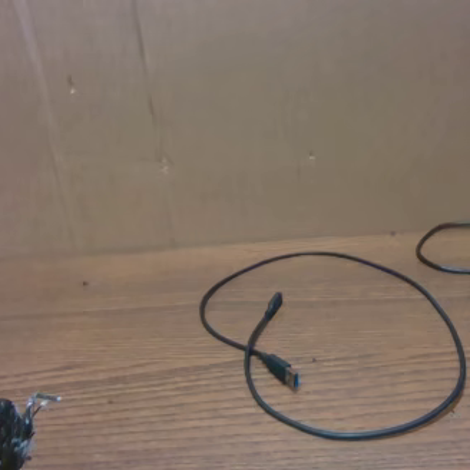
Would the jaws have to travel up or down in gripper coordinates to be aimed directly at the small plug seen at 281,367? down
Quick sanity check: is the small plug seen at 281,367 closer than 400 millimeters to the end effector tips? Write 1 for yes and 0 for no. 1
